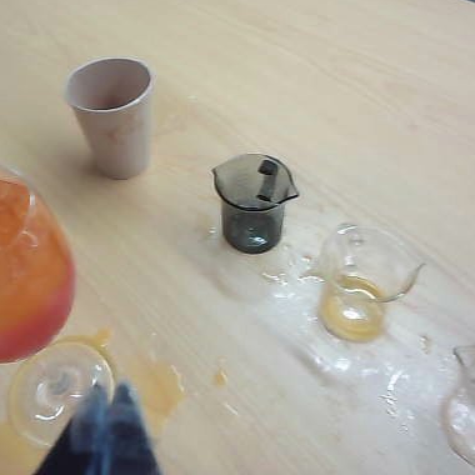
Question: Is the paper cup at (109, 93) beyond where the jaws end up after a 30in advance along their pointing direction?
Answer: No.

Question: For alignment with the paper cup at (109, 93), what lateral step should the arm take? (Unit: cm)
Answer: 5.0cm left.

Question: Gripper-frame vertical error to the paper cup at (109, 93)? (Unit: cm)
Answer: 12.5cm down.

